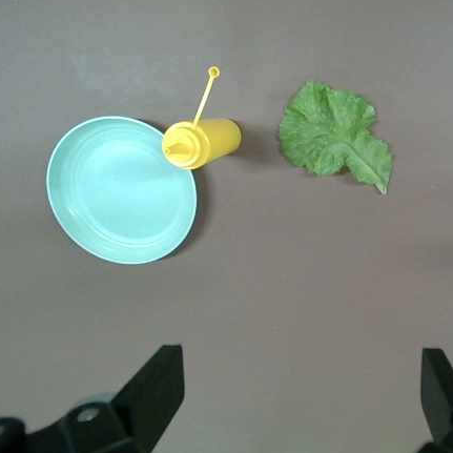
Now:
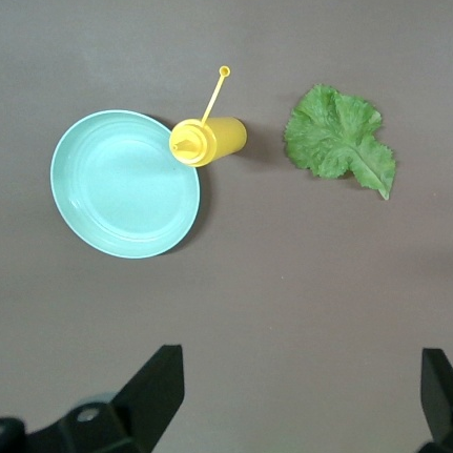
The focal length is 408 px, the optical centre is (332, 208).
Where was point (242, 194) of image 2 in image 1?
[239, 195]
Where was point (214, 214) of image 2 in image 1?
[213, 217]
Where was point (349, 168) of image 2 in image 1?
[345, 164]
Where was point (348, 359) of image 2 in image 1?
[353, 356]
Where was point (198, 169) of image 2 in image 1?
[193, 172]
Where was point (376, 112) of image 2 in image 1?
[370, 107]
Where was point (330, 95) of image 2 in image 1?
[322, 91]
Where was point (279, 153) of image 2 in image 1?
[274, 152]
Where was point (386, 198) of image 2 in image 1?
[383, 192]
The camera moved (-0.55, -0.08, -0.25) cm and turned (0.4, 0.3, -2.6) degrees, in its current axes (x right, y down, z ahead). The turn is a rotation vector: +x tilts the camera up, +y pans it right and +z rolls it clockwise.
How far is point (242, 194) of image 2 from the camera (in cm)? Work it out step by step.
In image 1: (239, 195)
Lens distortion: small
Without the rotation = (239, 195) rotated by (-0.4, -0.3, 2.6) degrees = (237, 194)
Parallax in x = 237 - 242 = -5 px, too small to triangulate
Estimated depth ≈ 56.0 cm
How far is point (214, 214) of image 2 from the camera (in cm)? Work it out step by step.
In image 1: (213, 217)
Lens distortion: small
Without the rotation = (213, 217) rotated by (-0.4, -0.3, 2.6) degrees = (210, 214)
Parallax in x = 210 - 214 = -4 px, too small to triangulate
Estimated depth ≈ 56.7 cm
